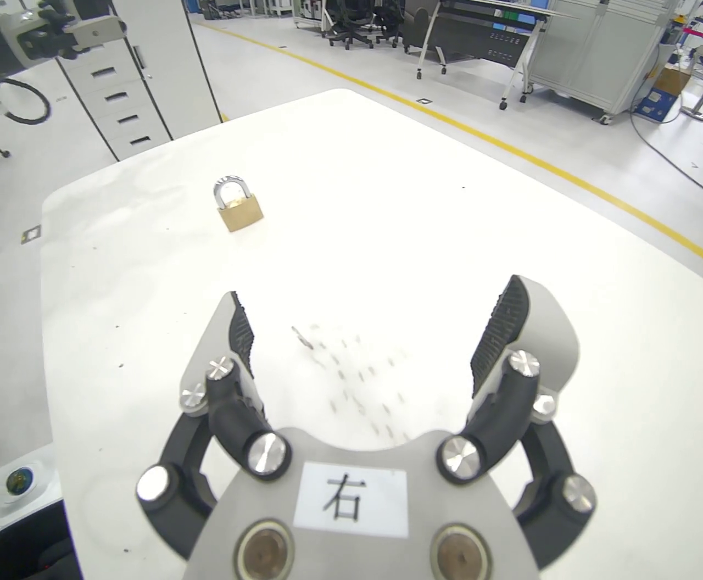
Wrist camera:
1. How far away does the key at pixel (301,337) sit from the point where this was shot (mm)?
232
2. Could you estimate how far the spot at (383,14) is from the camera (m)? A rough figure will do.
3.67
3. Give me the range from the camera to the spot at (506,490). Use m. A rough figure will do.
0.16
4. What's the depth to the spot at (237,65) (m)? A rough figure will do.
3.21
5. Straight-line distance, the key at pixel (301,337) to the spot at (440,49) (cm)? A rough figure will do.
378
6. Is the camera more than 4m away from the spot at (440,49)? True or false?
false
